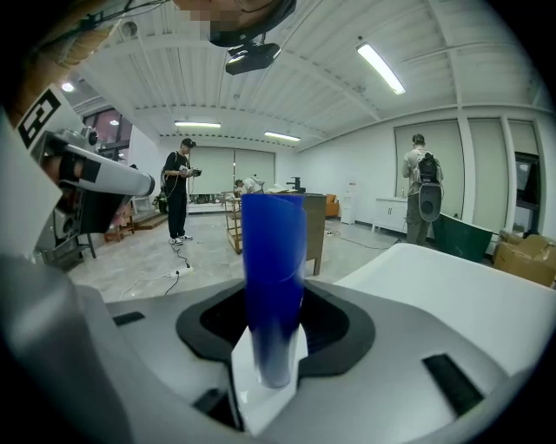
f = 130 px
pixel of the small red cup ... not found
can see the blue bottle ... true
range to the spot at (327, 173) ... 13.4 feet
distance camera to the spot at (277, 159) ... 16.6 feet
